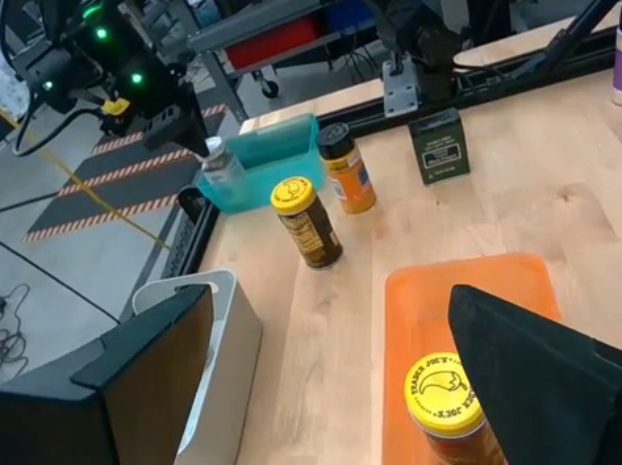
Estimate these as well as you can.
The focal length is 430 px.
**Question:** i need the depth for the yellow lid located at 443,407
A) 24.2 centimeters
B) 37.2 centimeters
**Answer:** A

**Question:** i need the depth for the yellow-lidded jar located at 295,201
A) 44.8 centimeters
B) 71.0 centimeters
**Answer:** A

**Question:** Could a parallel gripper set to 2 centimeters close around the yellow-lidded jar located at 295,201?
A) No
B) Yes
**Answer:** A

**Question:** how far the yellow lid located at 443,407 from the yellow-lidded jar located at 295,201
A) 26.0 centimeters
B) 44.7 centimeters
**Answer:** A

